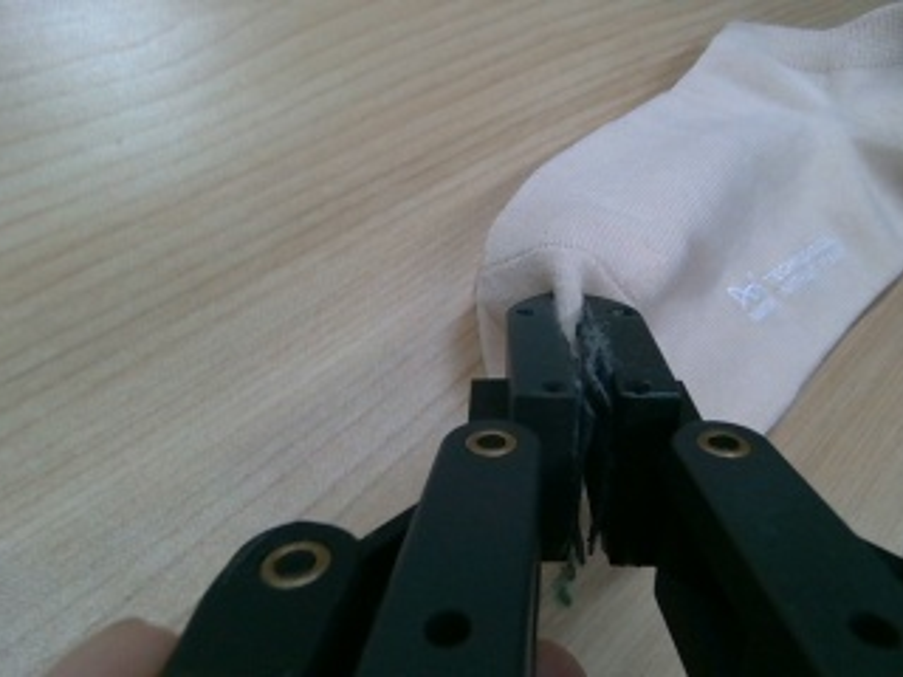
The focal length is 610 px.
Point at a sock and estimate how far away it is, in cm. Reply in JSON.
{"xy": [746, 204], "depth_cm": 14.7}
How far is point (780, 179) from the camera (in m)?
0.16
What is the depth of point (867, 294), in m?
0.16
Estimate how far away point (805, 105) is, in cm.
17.5
